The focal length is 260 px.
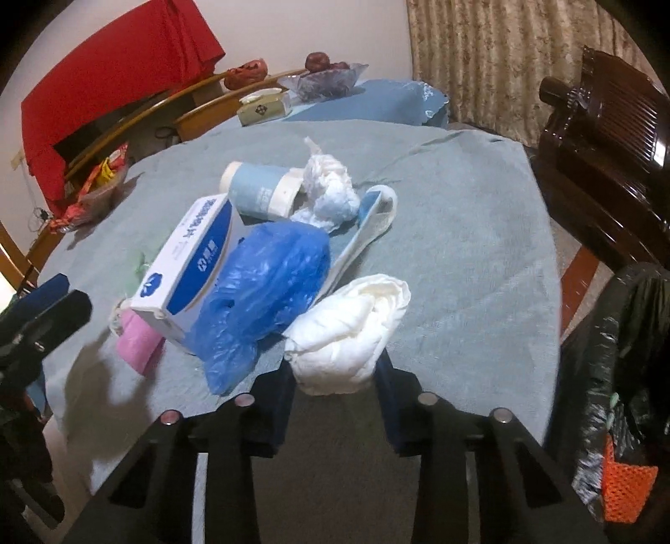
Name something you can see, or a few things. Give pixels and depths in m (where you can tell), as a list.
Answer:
- black-lined bin (620, 356)
- crumpled white wad (350, 335): 0.099 m

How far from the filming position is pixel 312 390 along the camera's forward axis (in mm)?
102

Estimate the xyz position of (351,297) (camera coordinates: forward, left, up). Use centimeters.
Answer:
(10.4, -0.7, -0.5)

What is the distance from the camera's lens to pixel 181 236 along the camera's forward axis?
14.2 centimetres

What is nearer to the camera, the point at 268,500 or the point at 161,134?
the point at 268,500

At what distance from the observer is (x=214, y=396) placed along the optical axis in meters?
0.132

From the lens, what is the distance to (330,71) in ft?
1.556

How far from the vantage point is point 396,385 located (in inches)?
3.39

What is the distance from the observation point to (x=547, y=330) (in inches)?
3.96

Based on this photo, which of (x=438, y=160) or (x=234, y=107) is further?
(x=234, y=107)

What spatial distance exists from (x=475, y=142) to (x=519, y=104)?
1839 mm

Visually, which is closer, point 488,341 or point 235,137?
point 488,341

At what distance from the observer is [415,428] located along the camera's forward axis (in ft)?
0.218

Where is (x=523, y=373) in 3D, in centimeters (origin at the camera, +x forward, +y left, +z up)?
(9.5, -9.1, -4.2)

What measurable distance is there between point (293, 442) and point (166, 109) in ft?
5.692

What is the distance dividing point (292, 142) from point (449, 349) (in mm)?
369

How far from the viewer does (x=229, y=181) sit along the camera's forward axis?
201mm

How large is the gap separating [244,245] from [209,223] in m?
0.032
